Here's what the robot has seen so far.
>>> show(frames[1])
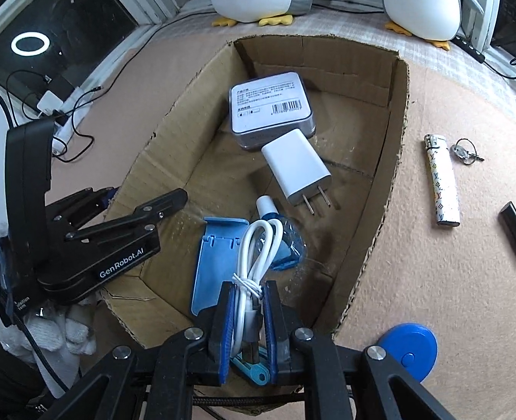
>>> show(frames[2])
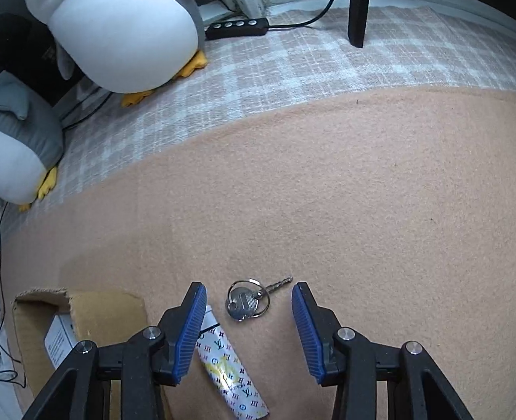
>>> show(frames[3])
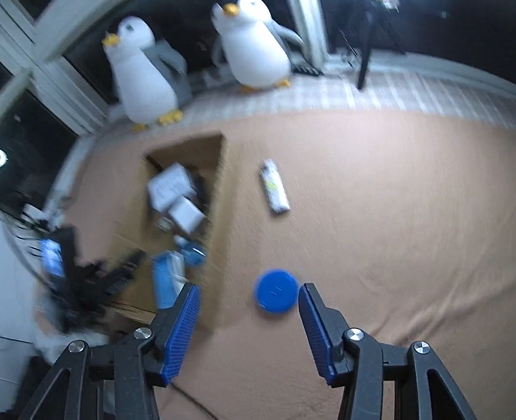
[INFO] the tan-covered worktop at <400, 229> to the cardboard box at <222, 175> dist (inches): 9
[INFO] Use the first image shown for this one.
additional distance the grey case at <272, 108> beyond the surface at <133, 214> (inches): 1
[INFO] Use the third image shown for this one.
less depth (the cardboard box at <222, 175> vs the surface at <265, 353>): surface at <265, 353>
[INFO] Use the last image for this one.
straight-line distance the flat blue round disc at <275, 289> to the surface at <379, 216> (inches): 6
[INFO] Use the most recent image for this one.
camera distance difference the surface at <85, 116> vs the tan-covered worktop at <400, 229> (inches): 13
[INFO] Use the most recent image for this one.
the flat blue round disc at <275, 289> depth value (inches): 10
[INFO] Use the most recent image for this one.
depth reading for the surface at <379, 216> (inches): 11
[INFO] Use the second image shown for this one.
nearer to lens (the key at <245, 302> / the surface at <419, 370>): surface at <419, 370>
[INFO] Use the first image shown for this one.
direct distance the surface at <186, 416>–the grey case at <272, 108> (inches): 8
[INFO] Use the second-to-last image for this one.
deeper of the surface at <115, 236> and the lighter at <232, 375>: surface at <115, 236>
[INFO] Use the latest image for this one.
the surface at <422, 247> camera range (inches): 9
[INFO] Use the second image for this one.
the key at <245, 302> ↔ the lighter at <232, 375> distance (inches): 2
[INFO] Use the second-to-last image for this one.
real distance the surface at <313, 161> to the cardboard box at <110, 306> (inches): 6
